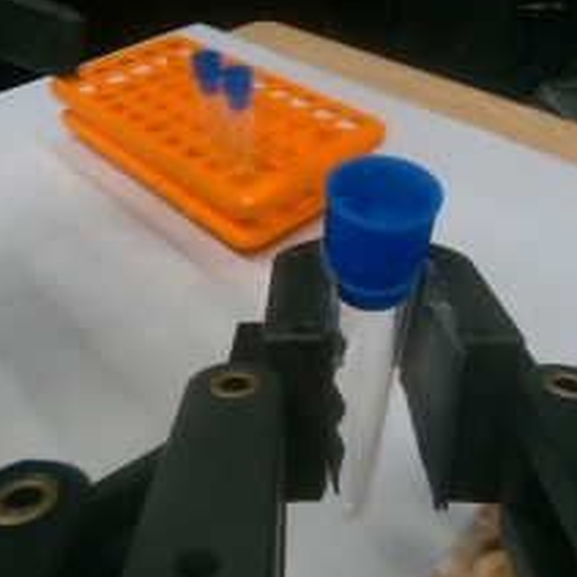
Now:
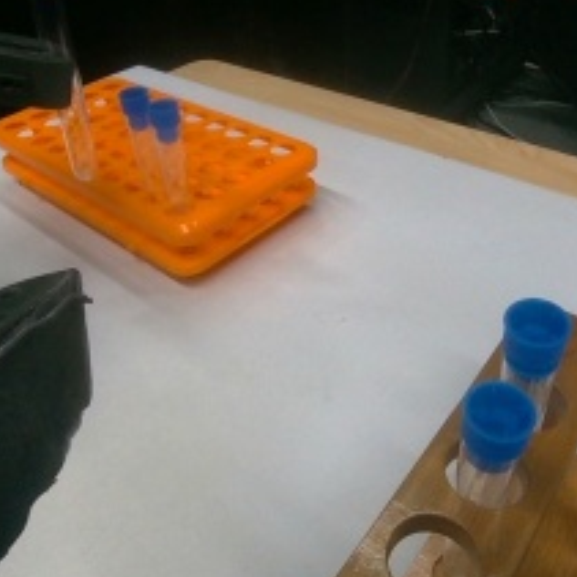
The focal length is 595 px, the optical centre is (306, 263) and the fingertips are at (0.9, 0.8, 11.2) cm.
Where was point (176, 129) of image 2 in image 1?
[249, 97]
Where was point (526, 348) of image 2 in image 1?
out of view
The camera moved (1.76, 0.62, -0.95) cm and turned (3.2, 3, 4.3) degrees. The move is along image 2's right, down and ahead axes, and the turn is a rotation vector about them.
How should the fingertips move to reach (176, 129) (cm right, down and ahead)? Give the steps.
In image 1: (249, 97)
Lens distortion: small
With the camera's turn undone = (249, 97) rotated by (-3.2, -3, -4.3) degrees = (207, 137)
Disparity in x = 207 - 176 = 31 px
Pixels from centre = 207 - 306 = -99 px
Depth = (focal length · move right - pixels from centre · move ahead) / disparity = (595 · 1.76 - (-99) · (-0.95)) / 31 = (1047.2 - 94.05) / 31 = 953.15 / 31 = 30.7 cm
Right of the camera = (x - centre x) · depth / focal length = (176 - 306) · 30.7 / 595 = -6.7 cm
Down from the camera = (y - centre y) · depth / focal length = (129 - 263) · 30.7 / 595 = -6.9 cm
From the fingertips = (right, down, depth) - fingertips = (-6.7, -6.9, 30.7) - (0.9, 0.8, 11.2) = (-7.6, -7.7, 19.5) cm
If I closed now, would that point be between the fingertips? no
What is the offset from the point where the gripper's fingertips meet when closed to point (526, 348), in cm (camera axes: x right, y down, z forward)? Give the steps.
In image 1: out of view, so can't triangulate
Estimated depth ≈ 14.8 cm
Right of the camera = (x - centre x) · depth / focal length = (526 - 306) · 14.8 / 595 = 5.5 cm
Down from the camera = (y - centre y) · depth / focal length = (348 - 263) · 14.8 / 595 = 2.1 cm
From the fingertips = (right, down, depth) - fingertips = (5.5, 2.1, 14.8) - (0.9, 0.8, 11.2) = (4.6, 1.3, 3.6) cm
If I closed now, would that point be between the fingertips? no
